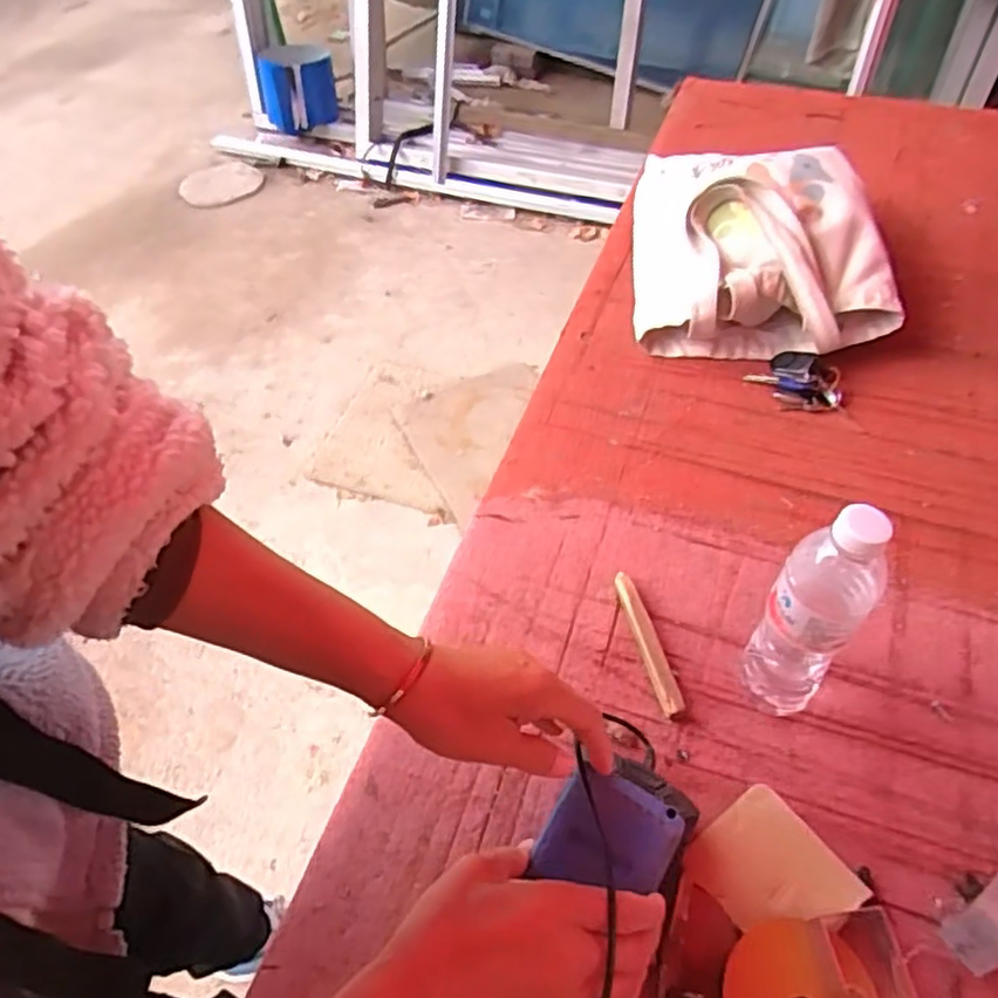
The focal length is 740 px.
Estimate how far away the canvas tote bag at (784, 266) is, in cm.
90.7
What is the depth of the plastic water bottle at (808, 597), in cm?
53.8
